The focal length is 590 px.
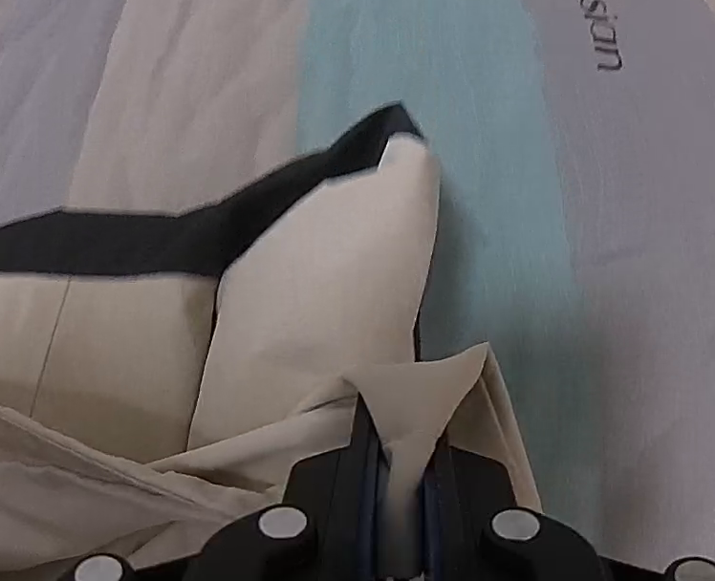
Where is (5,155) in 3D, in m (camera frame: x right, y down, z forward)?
(-0.239, -0.087, 0.337)

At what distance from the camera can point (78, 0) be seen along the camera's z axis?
0.373 metres

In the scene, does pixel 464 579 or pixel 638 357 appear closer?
pixel 464 579

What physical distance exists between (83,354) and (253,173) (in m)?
0.137

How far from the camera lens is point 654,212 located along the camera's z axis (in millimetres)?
283

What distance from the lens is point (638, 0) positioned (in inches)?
12.73

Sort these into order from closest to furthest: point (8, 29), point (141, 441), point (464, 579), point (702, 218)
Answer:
1. point (464, 579)
2. point (141, 441)
3. point (702, 218)
4. point (8, 29)

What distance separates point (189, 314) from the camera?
23.0 centimetres

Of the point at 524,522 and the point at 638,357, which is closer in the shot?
the point at 524,522

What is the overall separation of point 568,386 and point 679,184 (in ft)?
0.447

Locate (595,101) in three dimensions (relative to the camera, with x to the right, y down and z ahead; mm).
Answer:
(137, -109, 308)

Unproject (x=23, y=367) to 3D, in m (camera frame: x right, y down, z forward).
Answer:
(-0.145, 0.034, 0.224)

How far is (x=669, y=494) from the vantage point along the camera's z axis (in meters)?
0.227

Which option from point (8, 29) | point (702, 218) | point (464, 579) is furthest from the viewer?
point (8, 29)

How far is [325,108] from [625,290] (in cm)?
19.0

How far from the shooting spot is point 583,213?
0.286 m

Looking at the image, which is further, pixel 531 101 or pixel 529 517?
pixel 531 101

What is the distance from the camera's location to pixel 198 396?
217 mm

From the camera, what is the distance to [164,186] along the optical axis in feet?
1.027

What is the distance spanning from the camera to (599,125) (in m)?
0.304

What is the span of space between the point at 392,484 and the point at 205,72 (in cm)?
31.0

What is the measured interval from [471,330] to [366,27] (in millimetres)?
199

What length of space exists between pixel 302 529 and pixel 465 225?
224 mm
